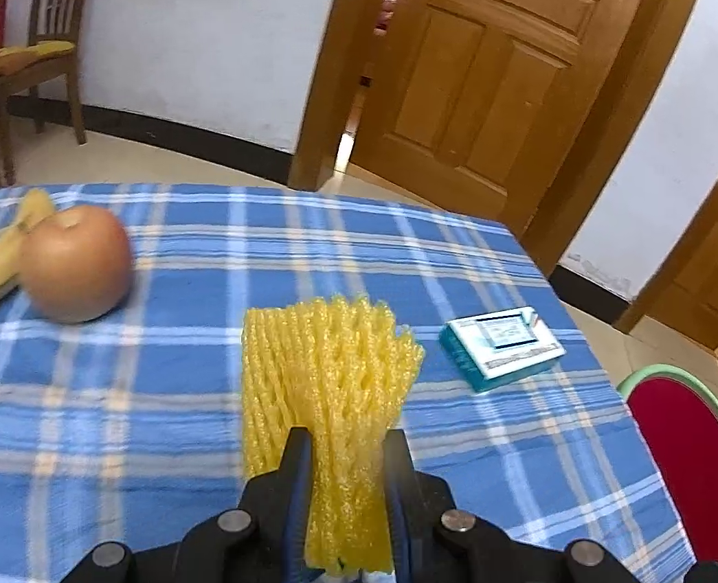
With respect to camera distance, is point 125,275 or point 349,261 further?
point 349,261

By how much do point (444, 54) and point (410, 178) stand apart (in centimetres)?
52.5

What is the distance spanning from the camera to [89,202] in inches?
11.67

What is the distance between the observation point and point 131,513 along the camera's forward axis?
0.15 meters

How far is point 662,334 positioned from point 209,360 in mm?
1949

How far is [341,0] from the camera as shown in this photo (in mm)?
1034

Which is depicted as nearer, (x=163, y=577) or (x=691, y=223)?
(x=163, y=577)

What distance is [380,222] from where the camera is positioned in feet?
1.25

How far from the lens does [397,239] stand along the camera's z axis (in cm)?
36.7

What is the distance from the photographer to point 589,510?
0.692 feet

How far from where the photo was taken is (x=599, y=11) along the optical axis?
3.256 ft

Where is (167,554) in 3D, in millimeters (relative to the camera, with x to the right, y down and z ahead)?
(-37, 50, 64)

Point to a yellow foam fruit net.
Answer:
(330,373)

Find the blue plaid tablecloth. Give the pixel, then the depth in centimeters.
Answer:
(49,428), 16.1 centimeters

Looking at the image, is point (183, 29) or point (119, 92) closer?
point (183, 29)

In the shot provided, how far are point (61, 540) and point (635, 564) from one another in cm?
32.4

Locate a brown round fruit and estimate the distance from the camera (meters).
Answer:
(76, 270), 0.185 meters

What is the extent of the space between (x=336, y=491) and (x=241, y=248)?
0.23 meters

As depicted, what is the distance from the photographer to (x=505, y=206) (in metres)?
1.53

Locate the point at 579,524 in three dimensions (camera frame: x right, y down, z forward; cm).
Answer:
(13.5, 13.7, 20.2)
